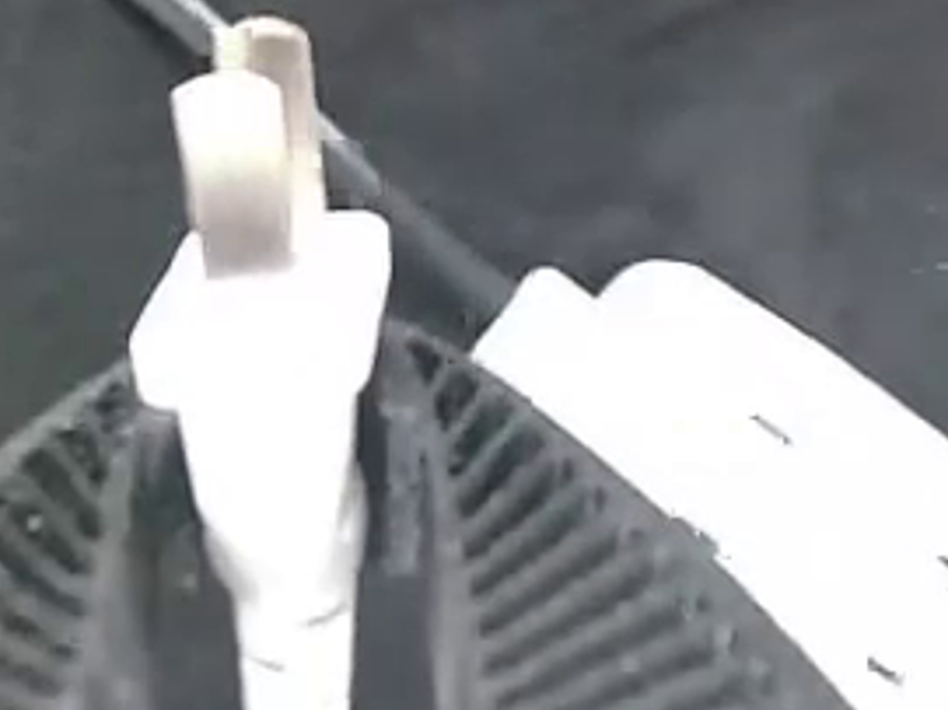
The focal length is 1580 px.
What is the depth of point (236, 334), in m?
0.12
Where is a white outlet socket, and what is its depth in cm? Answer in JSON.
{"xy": [809, 494], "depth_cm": 14.6}
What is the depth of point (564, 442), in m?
0.11
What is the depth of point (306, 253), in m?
0.12
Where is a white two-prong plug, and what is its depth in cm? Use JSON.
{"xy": [264, 389], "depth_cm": 11.4}
